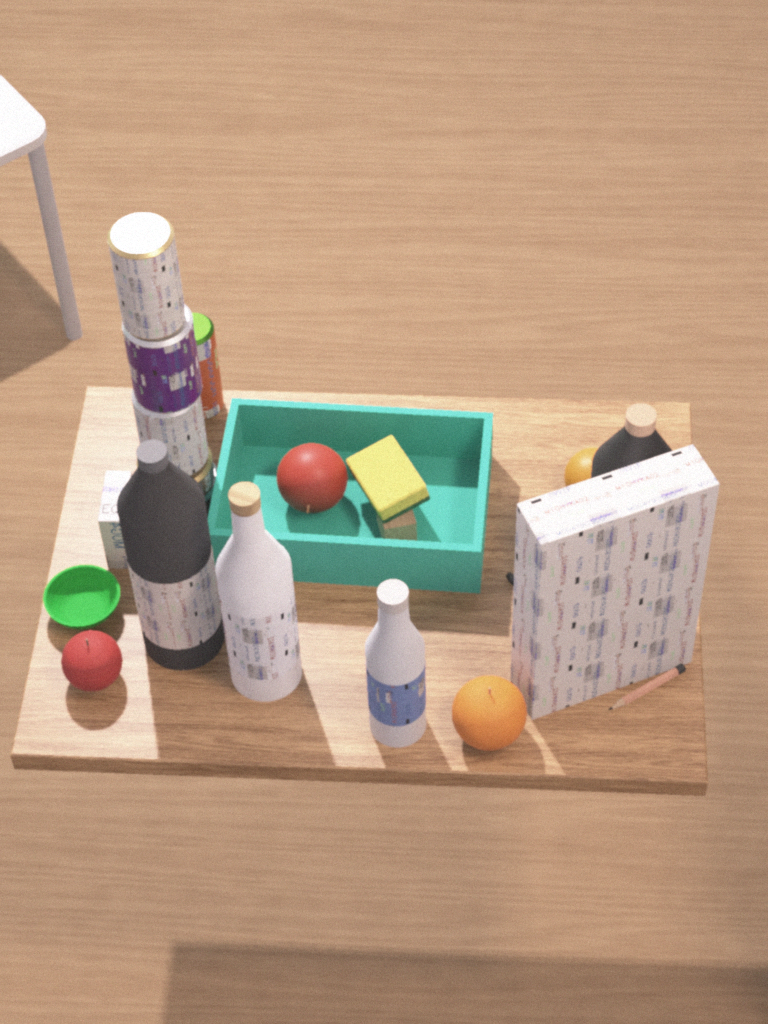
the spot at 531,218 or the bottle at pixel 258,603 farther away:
The spot at 531,218
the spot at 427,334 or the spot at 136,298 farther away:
The spot at 427,334
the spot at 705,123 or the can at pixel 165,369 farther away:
The spot at 705,123
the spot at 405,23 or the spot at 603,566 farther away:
The spot at 405,23
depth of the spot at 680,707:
2.13 metres
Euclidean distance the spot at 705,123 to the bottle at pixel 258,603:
2.10 metres
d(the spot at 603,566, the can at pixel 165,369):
0.51 metres
